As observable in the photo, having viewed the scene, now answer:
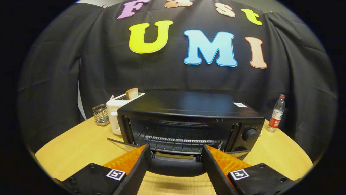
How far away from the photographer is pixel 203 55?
2.132 ft

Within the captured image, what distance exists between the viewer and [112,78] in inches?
28.93

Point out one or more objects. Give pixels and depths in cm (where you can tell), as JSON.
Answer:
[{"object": "wooden table", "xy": [75, 147]}, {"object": "small wire holder", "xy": [101, 114]}, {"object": "control knob", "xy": [249, 134], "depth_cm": 18.2}, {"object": "plastic bottle", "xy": [277, 113]}, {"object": "black toaster oven", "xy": [192, 108], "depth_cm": 22.5}, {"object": "bread slice", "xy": [132, 93], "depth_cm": 47.3}]

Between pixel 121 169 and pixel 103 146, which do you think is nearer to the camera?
pixel 121 169

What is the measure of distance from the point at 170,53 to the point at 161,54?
6.0 centimetres

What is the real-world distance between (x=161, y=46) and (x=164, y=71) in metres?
0.204

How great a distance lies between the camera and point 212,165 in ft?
0.286

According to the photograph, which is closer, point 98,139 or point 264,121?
point 264,121

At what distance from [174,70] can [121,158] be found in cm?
65.6

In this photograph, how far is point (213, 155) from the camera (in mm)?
104

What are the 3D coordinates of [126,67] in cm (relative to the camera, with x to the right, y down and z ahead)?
(-33.0, -24.5, 71.3)

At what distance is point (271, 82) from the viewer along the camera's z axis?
59.4 cm

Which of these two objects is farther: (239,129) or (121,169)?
(239,129)

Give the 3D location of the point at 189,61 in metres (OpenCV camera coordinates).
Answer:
(0.102, -0.268, 0.666)

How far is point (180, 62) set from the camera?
675mm

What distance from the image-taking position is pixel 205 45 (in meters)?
0.636

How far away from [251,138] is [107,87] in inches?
35.90

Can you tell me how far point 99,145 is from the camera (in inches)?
11.71
